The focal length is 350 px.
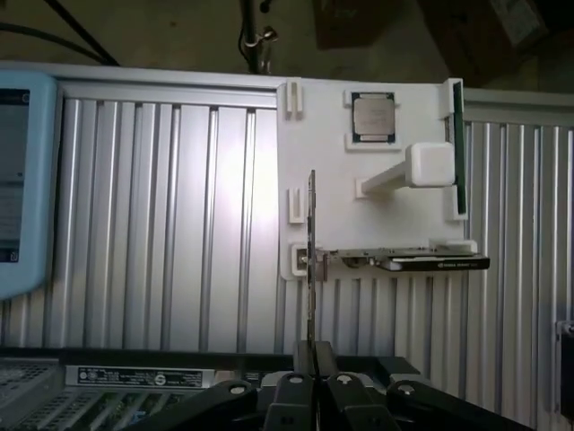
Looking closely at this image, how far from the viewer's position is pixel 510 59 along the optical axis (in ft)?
3.342

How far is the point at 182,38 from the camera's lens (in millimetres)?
1231

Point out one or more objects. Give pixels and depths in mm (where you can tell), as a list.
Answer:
- square silver-topped chip [372,118]: 361 mm
- holder [323,134]: 370 mm
- wider black-framed card [430,262]: 298 mm
- ram [458,147]

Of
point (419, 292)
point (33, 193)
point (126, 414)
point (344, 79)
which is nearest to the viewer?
point (126, 414)

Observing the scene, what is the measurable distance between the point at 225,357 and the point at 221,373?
16 millimetres

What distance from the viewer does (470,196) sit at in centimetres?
38.5

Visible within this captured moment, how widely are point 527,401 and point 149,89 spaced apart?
0.525m

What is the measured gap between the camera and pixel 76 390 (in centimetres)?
33.1

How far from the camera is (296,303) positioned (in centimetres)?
37.2

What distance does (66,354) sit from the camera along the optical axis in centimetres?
34.1

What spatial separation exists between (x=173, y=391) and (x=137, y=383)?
0.123 feet

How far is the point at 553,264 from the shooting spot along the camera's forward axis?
1.267ft

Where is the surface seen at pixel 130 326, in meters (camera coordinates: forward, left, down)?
(0.356, 0.158, 0.108)

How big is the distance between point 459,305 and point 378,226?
0.127 meters

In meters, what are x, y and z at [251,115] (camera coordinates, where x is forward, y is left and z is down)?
(0.376, 0.037, -0.111)

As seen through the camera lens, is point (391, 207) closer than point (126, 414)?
No

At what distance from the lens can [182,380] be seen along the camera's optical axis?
34.4cm
